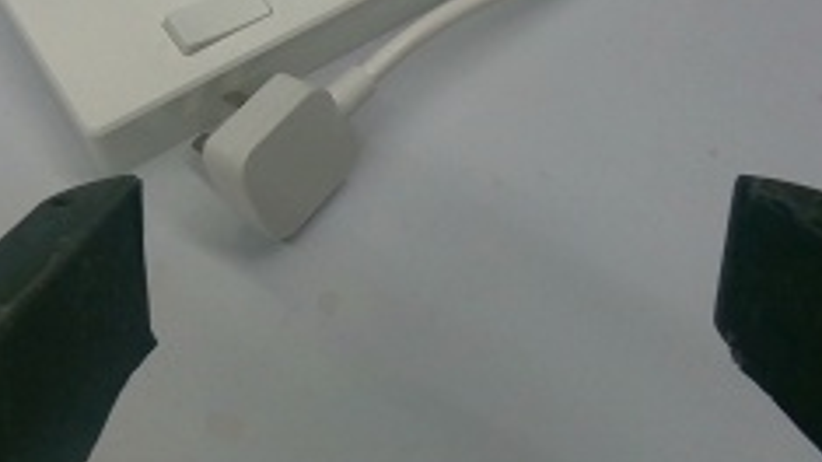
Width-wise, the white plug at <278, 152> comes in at 3.8 centimeters.
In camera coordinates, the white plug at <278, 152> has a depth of 19.6 centimeters.
